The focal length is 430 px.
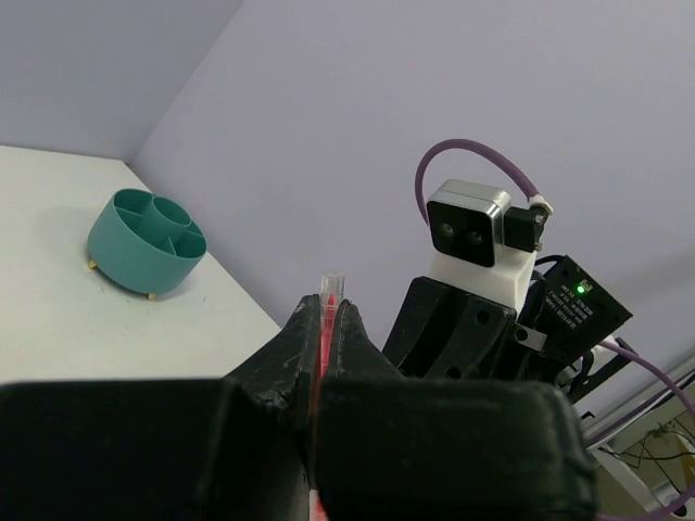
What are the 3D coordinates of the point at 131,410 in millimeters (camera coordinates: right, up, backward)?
(-17, -11, -33)

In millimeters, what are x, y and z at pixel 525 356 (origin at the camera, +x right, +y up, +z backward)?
(94, -49, -224)

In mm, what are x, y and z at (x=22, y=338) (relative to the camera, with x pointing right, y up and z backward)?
(-338, -77, -438)

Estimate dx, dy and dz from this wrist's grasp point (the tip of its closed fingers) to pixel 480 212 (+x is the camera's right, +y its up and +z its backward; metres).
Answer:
(0.075, 0.044, -0.071)

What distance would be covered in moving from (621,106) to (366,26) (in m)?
0.442

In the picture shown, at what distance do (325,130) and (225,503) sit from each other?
2.623 ft

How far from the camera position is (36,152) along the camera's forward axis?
68.7cm

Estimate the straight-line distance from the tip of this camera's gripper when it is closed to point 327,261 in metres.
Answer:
0.680

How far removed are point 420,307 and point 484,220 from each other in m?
0.058

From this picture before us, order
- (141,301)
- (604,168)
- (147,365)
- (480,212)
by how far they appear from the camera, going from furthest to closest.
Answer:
1. (604,168)
2. (141,301)
3. (147,365)
4. (480,212)

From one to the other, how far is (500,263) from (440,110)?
57.0 cm

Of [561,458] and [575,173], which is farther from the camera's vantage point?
[575,173]

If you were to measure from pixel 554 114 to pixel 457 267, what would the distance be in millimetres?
574

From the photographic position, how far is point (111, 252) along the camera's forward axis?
56.0cm

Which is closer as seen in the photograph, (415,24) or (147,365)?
(147,365)

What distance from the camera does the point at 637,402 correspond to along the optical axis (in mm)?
724

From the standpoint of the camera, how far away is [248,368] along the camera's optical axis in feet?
0.284

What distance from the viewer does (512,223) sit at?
224mm

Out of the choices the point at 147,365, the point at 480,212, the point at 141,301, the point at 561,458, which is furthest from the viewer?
the point at 141,301

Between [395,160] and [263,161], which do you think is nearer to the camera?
[395,160]

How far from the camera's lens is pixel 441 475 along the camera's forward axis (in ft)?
0.098

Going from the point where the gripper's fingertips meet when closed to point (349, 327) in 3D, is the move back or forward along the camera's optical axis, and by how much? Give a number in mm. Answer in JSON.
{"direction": "back", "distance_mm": 34}

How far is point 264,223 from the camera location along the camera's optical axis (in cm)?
84.9

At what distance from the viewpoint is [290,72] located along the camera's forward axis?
2.602ft

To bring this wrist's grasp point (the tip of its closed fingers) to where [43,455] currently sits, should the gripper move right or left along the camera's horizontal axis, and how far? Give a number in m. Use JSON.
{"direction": "left", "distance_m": 0.016}

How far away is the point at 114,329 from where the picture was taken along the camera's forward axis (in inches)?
21.01

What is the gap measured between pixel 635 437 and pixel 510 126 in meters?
0.614
